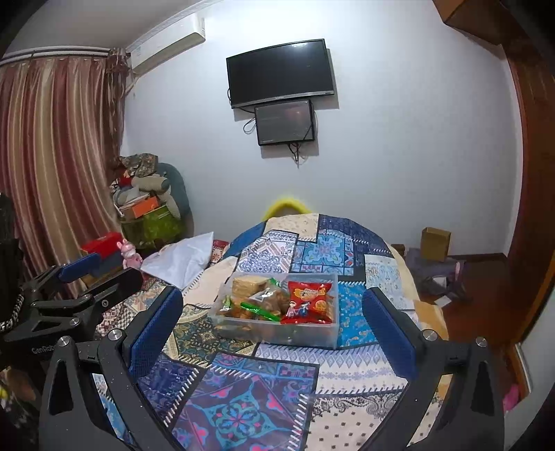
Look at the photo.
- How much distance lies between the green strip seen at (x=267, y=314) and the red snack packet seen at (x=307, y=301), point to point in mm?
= 77
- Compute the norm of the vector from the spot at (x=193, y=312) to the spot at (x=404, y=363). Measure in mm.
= 537
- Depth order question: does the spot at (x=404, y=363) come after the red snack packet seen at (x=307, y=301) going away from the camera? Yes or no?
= No.
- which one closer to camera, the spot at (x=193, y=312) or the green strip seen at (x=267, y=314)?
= green strip seen at (x=267, y=314)
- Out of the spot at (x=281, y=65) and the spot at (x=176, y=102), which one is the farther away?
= spot at (x=176, y=102)
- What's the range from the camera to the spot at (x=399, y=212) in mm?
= 1359
